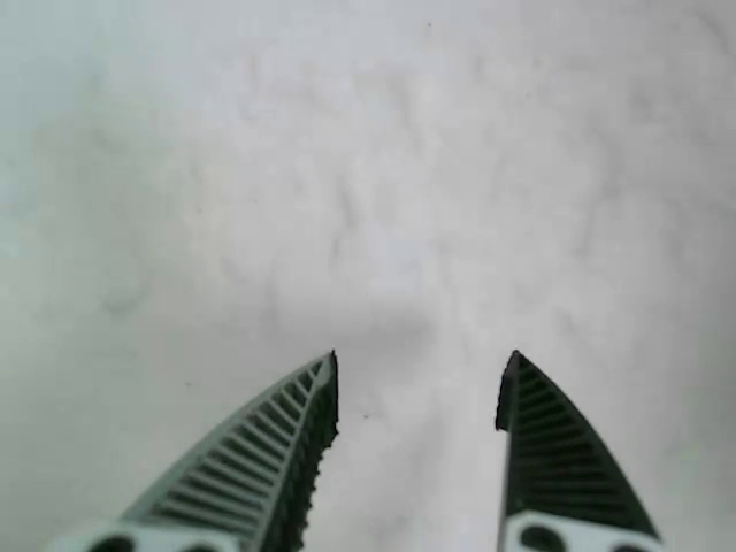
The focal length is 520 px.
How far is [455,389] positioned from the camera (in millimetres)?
148

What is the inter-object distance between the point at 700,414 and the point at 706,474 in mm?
16

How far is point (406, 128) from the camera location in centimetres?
15.2

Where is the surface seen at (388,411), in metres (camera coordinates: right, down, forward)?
(0.005, 0.040, 0.151)

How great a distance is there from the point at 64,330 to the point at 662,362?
0.584ft

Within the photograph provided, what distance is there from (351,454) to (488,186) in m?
0.09

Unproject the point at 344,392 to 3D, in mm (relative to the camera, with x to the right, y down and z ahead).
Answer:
(-8, 35, 153)

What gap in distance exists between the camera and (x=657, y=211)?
141 mm

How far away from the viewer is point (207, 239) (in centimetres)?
16.0

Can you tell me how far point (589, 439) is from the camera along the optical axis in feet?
0.30

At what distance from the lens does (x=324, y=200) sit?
0.509 ft

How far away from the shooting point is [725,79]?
0.14m

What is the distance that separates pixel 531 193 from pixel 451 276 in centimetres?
3.2

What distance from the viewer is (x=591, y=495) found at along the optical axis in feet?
0.27

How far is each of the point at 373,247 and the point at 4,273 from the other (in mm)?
122

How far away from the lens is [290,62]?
0.516ft

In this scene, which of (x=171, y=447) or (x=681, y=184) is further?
(x=171, y=447)

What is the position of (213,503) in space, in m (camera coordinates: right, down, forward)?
(-0.024, 0.036, 0.081)
